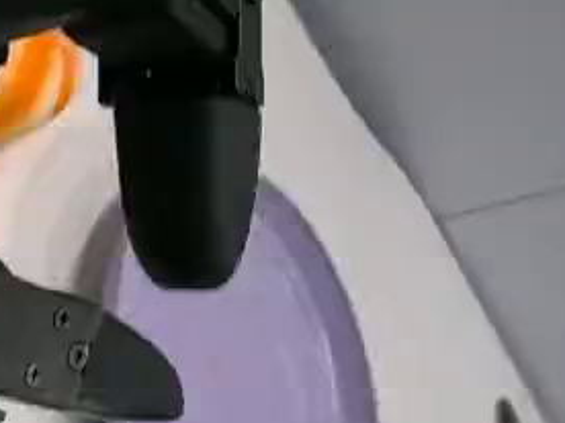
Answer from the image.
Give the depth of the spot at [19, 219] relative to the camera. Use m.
0.274 m.
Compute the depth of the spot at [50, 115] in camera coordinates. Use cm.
25.9 cm.
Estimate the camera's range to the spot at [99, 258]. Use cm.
30.5 cm.
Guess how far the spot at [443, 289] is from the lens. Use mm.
611 mm.
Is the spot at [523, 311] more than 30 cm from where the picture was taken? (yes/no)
Yes.
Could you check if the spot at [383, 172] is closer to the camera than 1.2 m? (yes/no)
Yes.
